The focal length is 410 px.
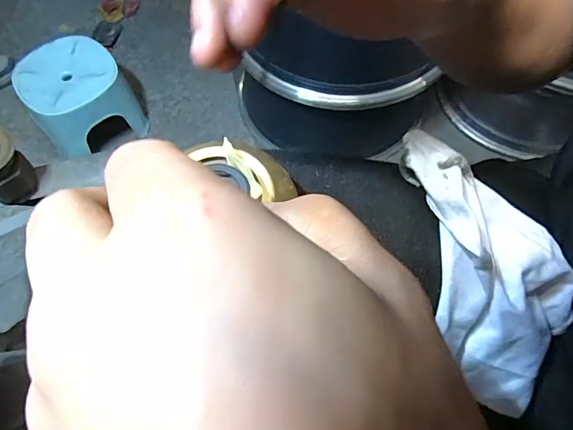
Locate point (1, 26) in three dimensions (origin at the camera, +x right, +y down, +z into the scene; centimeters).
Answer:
(-83.7, -55.4, 113.5)

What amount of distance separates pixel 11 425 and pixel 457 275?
1.693ft

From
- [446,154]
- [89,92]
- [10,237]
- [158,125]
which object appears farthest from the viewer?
[158,125]

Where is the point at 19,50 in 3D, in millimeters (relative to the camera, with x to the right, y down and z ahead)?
(-795, -490, 1153)

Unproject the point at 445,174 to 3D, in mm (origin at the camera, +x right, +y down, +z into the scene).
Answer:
(85, -22, 226)

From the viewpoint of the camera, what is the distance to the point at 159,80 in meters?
1.098

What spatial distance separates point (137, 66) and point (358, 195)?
1.066 m

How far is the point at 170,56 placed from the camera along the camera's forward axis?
1.130 m

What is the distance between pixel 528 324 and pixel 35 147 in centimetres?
109.4

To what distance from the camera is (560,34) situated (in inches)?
11.61

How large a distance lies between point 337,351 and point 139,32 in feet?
4.224

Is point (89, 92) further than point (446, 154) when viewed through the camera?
Yes

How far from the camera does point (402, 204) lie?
0.761 feet

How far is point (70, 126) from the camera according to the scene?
33.68 inches

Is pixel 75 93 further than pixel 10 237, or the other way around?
pixel 75 93

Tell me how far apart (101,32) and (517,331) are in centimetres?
123.9

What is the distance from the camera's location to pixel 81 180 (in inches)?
26.17

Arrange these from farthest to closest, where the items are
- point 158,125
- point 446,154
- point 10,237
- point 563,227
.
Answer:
point 158,125 > point 10,237 > point 563,227 > point 446,154

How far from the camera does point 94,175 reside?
2.221 feet

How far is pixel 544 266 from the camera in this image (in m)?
0.264

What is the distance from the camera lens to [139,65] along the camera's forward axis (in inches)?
43.20

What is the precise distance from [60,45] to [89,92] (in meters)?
0.149
